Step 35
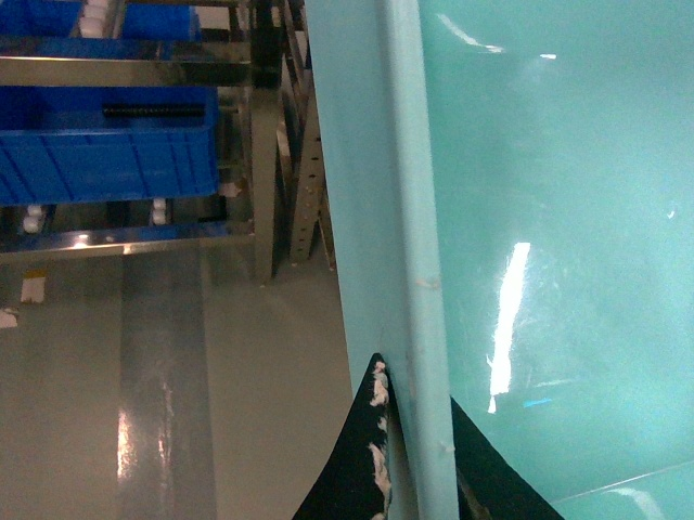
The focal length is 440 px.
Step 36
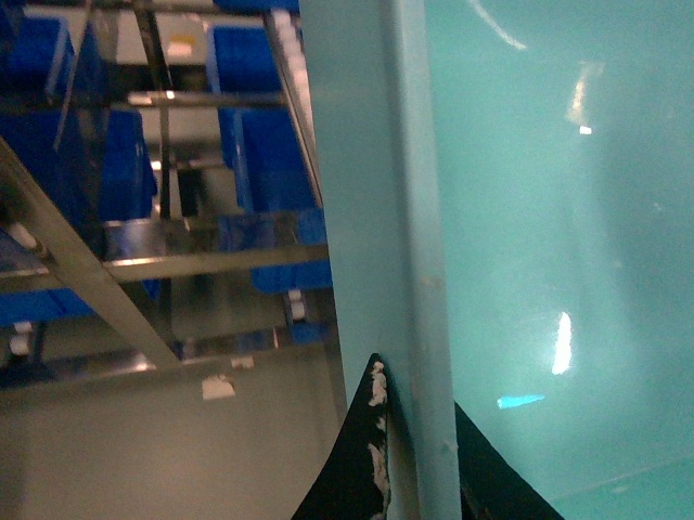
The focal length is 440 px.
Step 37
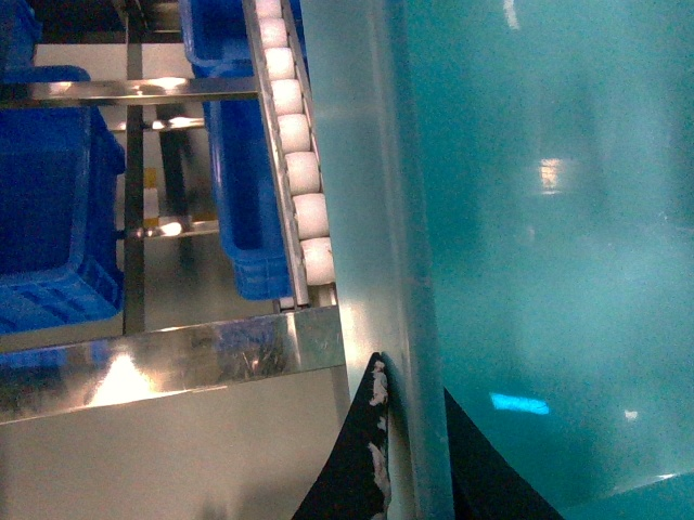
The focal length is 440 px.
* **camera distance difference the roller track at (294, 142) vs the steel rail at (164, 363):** 8 centimeters
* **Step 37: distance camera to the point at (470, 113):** 17 centimeters
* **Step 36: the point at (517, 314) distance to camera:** 17 centimeters
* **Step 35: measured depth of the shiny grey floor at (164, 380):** 95 centimeters
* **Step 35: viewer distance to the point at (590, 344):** 17 centimeters
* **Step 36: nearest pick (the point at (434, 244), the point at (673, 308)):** the point at (434, 244)
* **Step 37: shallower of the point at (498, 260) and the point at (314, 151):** the point at (498, 260)
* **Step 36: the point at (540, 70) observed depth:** 18 centimeters
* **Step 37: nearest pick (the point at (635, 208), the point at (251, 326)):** the point at (635, 208)
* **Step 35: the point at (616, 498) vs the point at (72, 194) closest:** the point at (616, 498)
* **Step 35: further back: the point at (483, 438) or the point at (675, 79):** the point at (675, 79)
